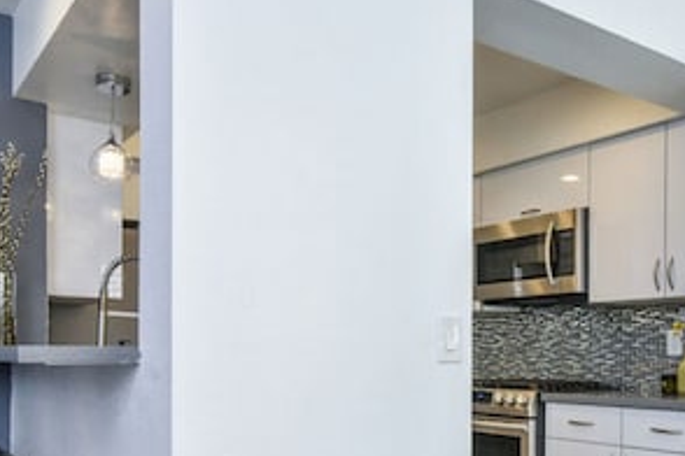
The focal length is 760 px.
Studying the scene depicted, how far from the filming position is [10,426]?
9.81 feet

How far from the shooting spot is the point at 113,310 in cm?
389

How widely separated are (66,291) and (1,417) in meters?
0.57

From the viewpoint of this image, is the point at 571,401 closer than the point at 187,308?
No

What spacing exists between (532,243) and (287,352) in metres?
2.41

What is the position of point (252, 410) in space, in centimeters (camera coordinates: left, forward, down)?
(19, 158, 38)

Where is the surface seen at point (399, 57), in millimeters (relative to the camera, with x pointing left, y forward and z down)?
(-144, 1920, -407)

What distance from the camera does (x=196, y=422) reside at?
1.50 m

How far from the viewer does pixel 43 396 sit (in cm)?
256

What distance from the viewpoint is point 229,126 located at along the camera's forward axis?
64.5 inches

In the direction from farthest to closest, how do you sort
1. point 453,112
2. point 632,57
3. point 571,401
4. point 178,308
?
point 571,401 > point 632,57 > point 453,112 > point 178,308

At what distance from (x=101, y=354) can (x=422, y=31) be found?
3.58ft

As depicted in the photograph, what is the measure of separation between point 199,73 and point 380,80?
0.46 metres

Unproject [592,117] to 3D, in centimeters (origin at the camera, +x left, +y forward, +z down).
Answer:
(-118, 359, -51)

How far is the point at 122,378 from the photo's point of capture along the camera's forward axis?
1750mm

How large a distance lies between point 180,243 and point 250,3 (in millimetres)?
540

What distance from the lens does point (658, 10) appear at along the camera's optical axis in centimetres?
261

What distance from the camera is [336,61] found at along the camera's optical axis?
1.81 meters

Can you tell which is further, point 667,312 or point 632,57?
point 667,312

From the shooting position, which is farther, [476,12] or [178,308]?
[476,12]

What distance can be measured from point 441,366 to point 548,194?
7.05 feet

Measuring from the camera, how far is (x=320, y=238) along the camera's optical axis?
173 cm

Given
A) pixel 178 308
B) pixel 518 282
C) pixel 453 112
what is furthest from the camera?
pixel 518 282
